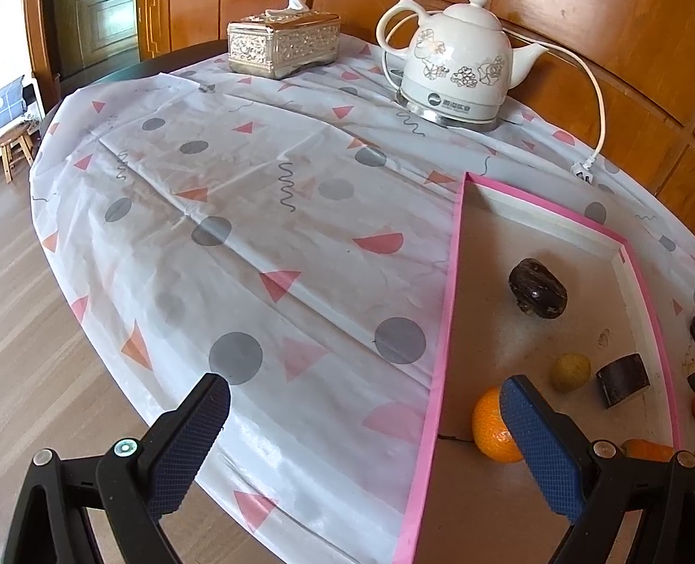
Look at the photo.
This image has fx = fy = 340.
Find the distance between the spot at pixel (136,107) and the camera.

14.5 inches

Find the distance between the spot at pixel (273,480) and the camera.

5.8 inches

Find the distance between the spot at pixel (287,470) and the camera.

5.8 inches

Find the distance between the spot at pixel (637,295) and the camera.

8.5 inches

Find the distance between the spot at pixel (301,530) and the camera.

5.3 inches

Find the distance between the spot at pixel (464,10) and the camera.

12.1 inches

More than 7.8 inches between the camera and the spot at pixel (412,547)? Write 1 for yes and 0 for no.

0

